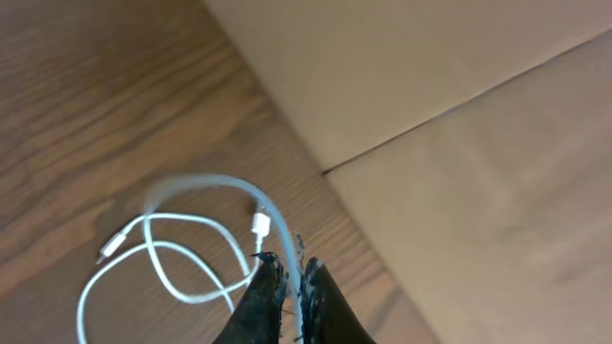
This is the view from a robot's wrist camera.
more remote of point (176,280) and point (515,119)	point (176,280)
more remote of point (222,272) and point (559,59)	point (222,272)
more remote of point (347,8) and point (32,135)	point (32,135)
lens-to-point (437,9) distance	6.7 inches
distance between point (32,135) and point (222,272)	6.7 inches
